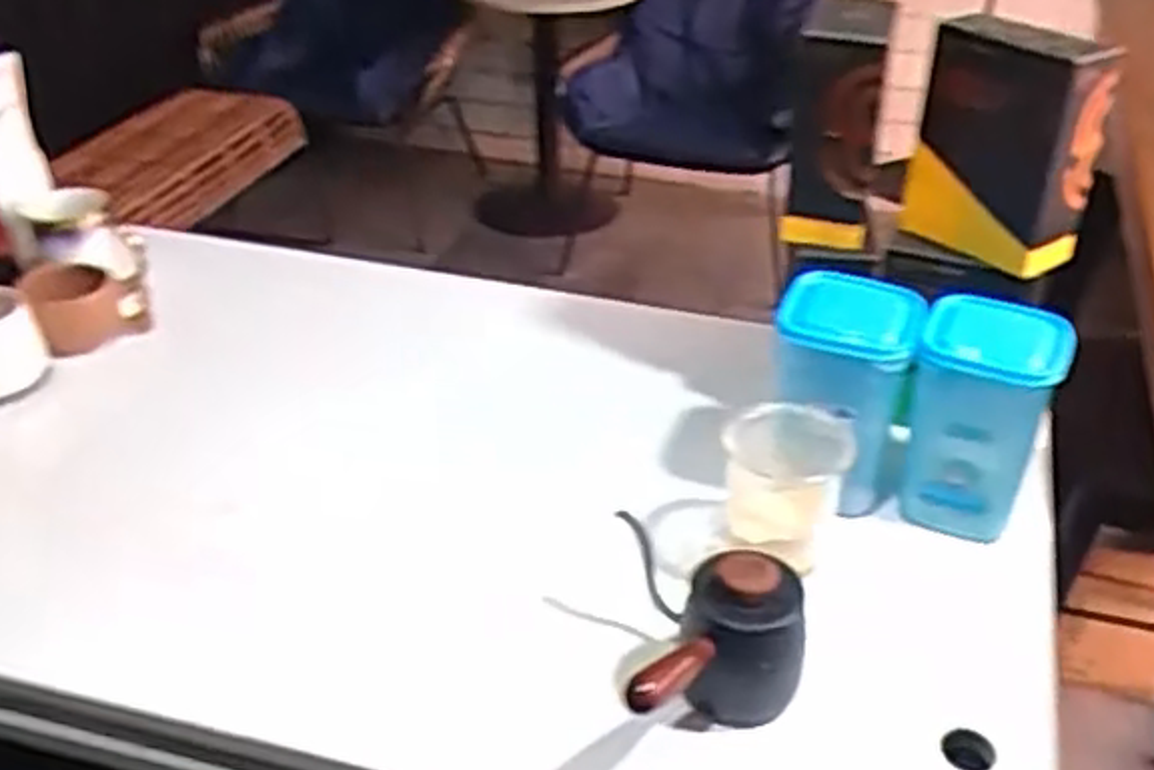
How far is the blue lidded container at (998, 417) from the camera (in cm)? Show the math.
Endpoints: (1008, 301), (949, 535)
Actual size ~ 17.3 cm
Size in pixels = sqrt((1008 - 949)**2 + (535 - 301)**2) = 241 px
Focal length ~ 1190 px
Distance = focal length * actual size / size in pixels = 1190 * 17.3 / 241 = 85.4 cm
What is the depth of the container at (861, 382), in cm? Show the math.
Endpoints: (895, 284), (840, 514)
Actual size ~ 17.2 cm
Size in pixels = sqrt((895 - 840)**2 + (514 - 284)**2) = 236 px
Distance = focal length * actual size / size in pixels = 1190 * 17.2 / 236 = 86.7 cm
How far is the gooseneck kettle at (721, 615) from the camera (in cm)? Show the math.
Endpoints: (634, 516), (634, 712)
Actual size ~ 11.7 cm
Size in pixels = 712 - 516 = 196 px
Distance = focal length * actual size / size in pixels = 1190 * 11.7 / 196 = 71.0 cm
